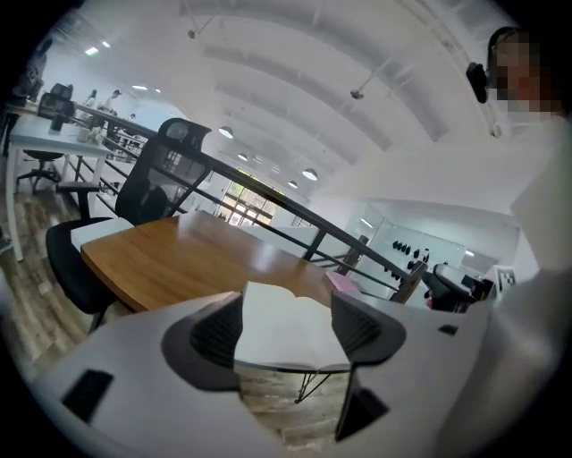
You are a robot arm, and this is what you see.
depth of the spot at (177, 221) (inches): 16.1
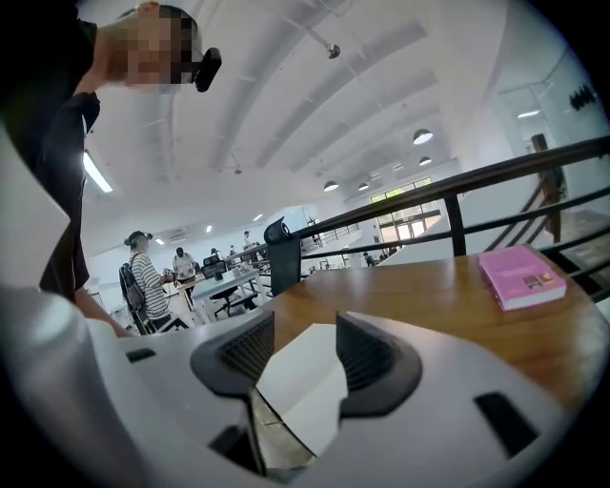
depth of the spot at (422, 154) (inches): 154.6
